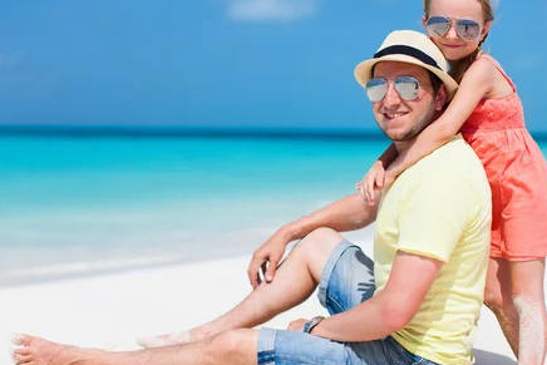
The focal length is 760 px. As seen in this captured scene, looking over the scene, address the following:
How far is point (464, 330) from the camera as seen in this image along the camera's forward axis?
2.94 m

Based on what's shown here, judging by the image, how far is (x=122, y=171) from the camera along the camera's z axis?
20.9 metres

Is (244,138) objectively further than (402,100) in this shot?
Yes

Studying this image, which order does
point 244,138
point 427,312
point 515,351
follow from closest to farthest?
point 427,312
point 515,351
point 244,138

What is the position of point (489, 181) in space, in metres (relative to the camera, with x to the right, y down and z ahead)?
(0.92, -0.01, 3.24)

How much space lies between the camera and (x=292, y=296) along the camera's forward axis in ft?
11.5

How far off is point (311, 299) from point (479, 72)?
264cm

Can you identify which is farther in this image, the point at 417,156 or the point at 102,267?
the point at 102,267

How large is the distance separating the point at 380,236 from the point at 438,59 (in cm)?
75

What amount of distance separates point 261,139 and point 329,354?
5196cm

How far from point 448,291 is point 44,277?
14.8 feet

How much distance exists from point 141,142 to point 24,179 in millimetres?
27231

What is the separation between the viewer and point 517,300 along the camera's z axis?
330cm

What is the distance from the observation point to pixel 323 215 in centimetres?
367

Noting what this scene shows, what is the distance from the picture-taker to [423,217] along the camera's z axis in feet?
8.81

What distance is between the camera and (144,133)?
2779 inches

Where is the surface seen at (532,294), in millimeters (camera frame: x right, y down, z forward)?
(1109, 478, 3257)

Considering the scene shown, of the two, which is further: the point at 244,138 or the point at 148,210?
the point at 244,138

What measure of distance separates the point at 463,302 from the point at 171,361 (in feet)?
4.03

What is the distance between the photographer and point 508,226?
10.6 feet

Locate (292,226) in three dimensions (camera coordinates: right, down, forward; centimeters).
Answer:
(9, 21, 367)

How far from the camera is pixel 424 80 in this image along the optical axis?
3.05 m

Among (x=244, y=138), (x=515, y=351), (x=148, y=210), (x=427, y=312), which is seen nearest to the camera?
(x=427, y=312)
